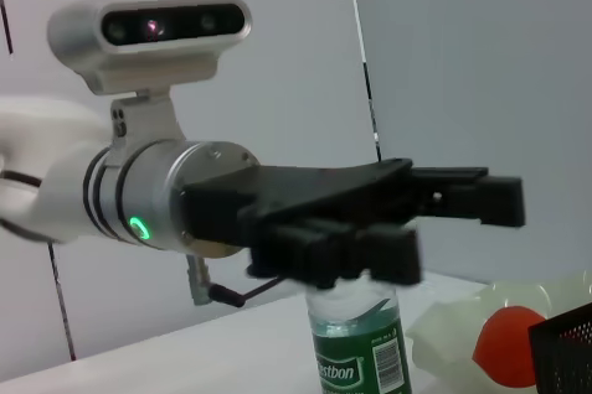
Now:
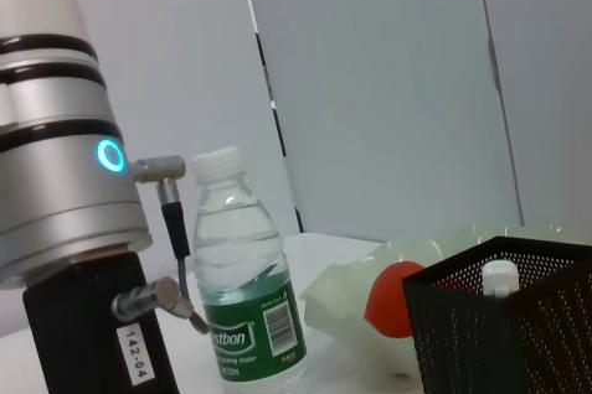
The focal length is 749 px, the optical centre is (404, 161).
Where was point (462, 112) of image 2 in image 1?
[574, 153]
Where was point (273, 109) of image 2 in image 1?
[376, 141]
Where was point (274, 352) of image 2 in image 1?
[382, 390]
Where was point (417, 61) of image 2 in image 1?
[529, 100]
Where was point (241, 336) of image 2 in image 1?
[349, 371]
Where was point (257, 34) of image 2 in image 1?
[365, 64]
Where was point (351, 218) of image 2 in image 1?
[449, 255]
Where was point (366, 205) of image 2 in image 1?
[466, 242]
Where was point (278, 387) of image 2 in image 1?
out of view
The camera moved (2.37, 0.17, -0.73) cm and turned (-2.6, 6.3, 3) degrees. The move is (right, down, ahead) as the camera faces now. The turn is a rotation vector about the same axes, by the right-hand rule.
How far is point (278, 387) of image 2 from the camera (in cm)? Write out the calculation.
Same point in image 1: out of view, so can't triangulate
Depth ~ 49.7 cm
